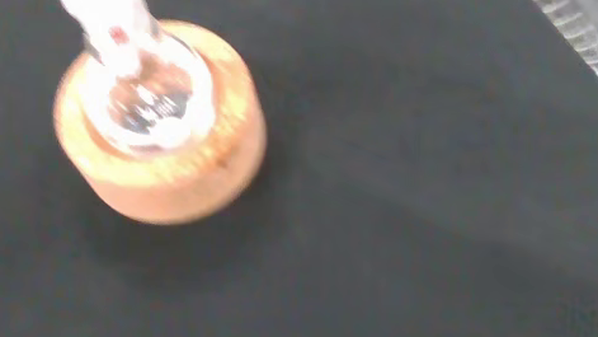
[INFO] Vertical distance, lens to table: 28 centimetres
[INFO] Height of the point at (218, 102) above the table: 3 centimetres
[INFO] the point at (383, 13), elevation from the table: 0 centimetres
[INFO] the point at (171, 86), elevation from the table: 4 centimetres
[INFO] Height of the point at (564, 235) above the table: 0 centimetres
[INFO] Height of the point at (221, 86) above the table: 3 centimetres
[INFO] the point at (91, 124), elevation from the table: 3 centimetres
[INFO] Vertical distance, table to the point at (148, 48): 6 centimetres
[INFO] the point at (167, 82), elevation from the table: 5 centimetres
